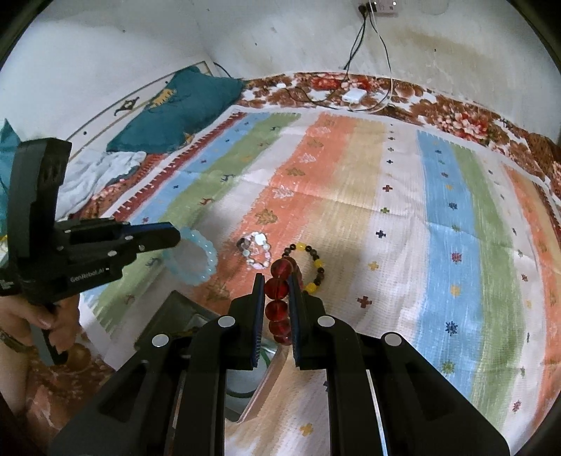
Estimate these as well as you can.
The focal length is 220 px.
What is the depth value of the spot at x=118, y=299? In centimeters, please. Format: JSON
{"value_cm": 28.5}
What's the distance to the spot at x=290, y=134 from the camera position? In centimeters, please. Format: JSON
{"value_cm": 56.3}
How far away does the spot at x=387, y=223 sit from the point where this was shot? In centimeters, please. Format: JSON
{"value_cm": 32.1}
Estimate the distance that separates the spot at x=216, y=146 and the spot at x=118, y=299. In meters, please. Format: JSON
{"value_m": 0.492}
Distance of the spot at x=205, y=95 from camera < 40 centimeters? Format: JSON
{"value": false}
